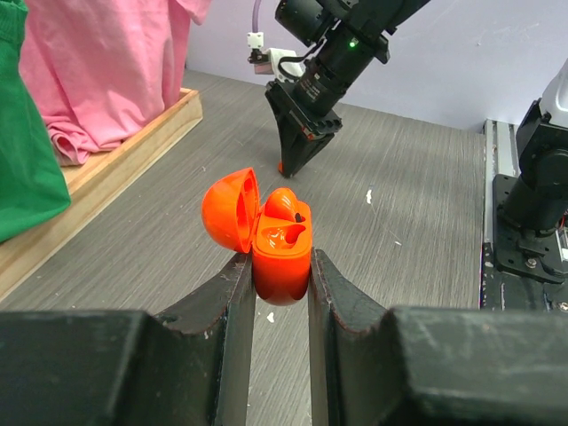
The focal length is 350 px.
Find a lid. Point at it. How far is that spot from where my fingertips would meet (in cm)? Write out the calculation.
Where the fingertips would meet: at (279, 254), depth ≈ 14.9 cm
Lid: at (229, 206), depth ≈ 11.4 cm
Ahead = object depth − fingertip depth = 11.4 − 14.9 = -3.5 cm
Right of the fingertips ≈ -1.6 cm
Down from the fingertips ≈ -2.0 cm
Straight-line distance = √(ahead² + right² + down²) = √((-3.5)² + (-1.6)² + (-2.0)²) = 4.3 cm
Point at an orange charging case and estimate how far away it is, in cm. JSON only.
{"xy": [275, 230], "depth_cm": 12.9}
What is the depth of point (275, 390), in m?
0.291
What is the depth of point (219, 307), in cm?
8.2
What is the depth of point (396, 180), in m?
0.523
